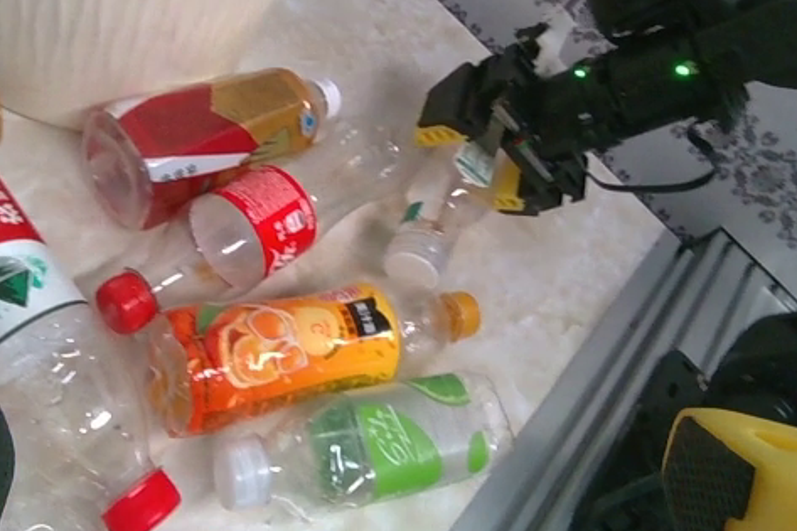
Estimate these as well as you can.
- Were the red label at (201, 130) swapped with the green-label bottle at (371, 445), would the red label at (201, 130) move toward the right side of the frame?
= yes
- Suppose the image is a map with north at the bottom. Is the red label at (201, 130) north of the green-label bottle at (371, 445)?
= no
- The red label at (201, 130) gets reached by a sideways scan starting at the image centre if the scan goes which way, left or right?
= left
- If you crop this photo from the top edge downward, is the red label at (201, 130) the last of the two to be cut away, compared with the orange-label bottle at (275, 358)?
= no
